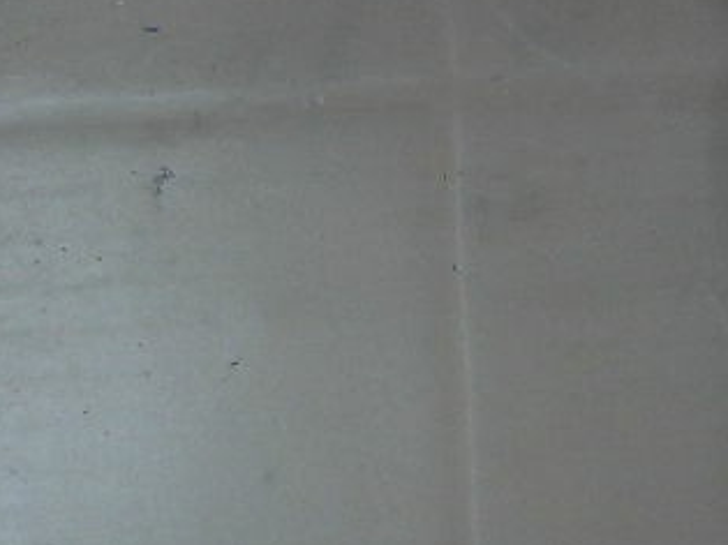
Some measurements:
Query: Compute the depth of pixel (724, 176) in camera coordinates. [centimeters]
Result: 43.3 cm
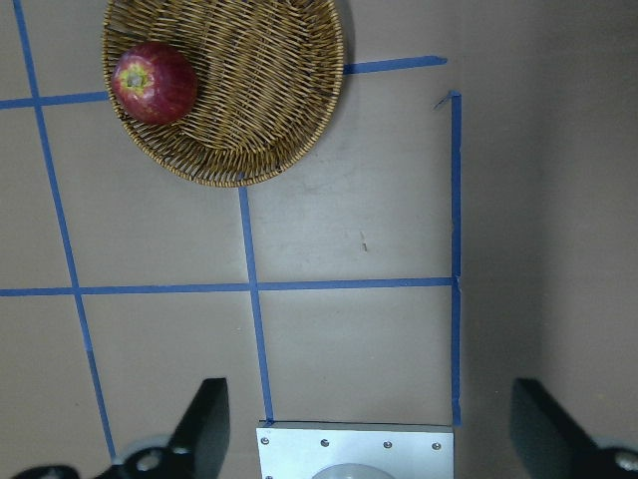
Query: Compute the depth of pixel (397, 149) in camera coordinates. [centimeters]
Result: 49.5 cm
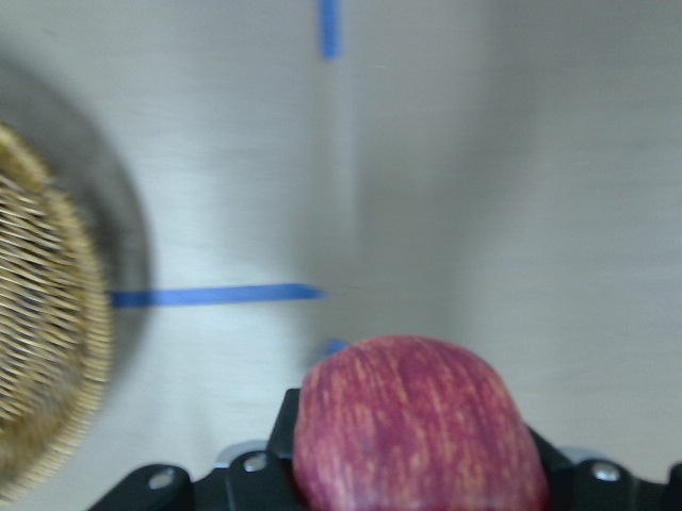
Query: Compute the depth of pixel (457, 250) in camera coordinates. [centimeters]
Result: 27.3 cm
